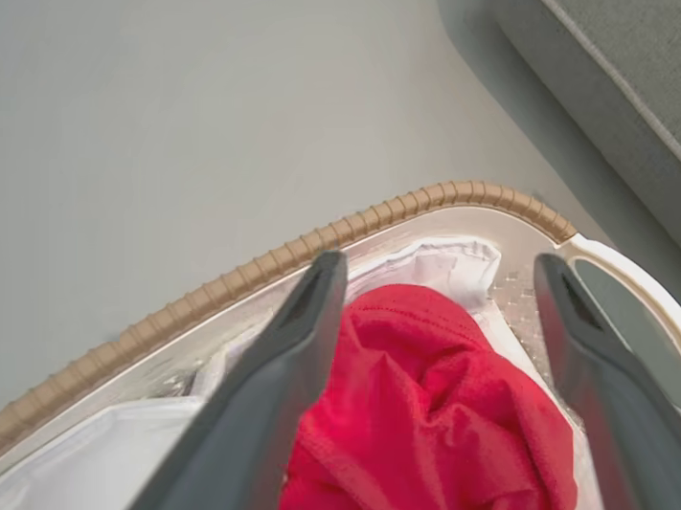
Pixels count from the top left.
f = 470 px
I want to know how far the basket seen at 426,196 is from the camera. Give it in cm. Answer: around 20.4 cm
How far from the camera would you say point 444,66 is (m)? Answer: around 0.429 m
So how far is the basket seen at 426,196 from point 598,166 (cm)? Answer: around 30.8 cm
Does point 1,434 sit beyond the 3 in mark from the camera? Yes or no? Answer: yes
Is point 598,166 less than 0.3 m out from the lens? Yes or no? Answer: no
